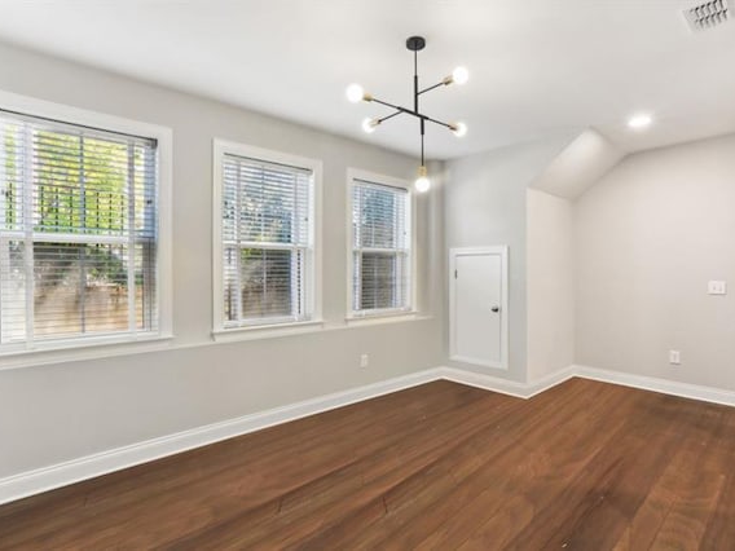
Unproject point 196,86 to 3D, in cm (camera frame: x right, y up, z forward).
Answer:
(-121, 134, 296)

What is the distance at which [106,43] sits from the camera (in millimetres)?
2428

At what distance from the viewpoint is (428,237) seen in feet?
16.0

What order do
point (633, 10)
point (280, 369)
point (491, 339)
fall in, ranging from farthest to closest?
point (491, 339) → point (280, 369) → point (633, 10)

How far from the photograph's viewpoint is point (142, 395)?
2.88 m

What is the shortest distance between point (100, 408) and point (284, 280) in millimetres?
1603

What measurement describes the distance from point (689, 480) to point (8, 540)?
3.77 meters

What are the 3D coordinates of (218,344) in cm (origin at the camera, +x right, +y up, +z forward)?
(-115, -54, 322)

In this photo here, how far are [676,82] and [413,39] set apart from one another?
192cm

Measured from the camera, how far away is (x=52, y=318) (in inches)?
103

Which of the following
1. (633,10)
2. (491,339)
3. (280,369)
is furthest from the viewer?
(491,339)

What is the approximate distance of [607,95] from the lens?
2936mm

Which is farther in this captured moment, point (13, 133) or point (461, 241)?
point (461, 241)

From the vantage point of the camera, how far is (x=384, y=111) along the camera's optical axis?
332cm

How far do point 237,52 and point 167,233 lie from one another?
132cm

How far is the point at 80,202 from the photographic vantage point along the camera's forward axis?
270 cm

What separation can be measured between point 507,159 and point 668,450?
2.91 m

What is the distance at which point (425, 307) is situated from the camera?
4.83 metres

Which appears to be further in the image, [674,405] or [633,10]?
[674,405]

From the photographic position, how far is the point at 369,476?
262cm

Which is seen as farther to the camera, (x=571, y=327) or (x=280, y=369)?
(x=571, y=327)

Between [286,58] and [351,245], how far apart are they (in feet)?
6.22

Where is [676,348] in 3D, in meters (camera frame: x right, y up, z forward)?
(3.22, -0.76, 4.13)
